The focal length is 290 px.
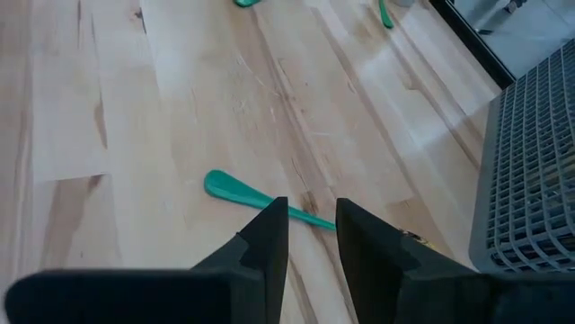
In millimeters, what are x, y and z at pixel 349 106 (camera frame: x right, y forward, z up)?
(73, 334, 60)

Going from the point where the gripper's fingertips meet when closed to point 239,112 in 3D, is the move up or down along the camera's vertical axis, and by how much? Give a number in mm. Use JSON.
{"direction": "up", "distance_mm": 62}

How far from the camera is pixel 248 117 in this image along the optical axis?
0.904 ft

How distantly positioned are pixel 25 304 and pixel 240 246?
0.127ft

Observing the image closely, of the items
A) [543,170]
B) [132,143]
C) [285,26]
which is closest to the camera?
[132,143]

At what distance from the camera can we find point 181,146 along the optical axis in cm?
23.7

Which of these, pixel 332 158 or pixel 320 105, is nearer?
pixel 332 158

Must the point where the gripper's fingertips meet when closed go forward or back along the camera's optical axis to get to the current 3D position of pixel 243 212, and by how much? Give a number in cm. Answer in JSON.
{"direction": "forward", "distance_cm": 11.8}

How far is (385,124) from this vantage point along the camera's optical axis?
1.114ft

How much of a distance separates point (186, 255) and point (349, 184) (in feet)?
0.510

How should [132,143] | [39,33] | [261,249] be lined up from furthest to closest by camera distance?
[39,33]
[132,143]
[261,249]

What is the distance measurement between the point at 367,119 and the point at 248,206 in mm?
179

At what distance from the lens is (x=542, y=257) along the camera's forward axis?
0.761 feet

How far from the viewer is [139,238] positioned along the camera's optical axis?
193 millimetres

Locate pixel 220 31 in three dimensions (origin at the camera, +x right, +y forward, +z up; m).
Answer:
(-0.073, 0.322, 0.141)

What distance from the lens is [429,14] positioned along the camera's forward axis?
1.811 feet

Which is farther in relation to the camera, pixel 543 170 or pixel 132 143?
pixel 543 170

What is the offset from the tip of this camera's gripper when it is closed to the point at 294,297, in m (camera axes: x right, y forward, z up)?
(-0.005, 0.099, -0.080)

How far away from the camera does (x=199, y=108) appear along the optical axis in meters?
0.262

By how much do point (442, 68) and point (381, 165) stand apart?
0.260m

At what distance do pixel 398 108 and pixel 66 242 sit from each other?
0.352 metres

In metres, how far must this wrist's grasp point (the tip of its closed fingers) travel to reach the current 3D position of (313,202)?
0.145

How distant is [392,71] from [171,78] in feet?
0.950

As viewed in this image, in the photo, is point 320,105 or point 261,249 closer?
point 261,249

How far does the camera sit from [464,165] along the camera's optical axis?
353 mm

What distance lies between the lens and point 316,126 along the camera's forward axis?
0.985 ft

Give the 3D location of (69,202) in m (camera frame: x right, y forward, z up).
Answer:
(-0.141, 0.189, -0.028)
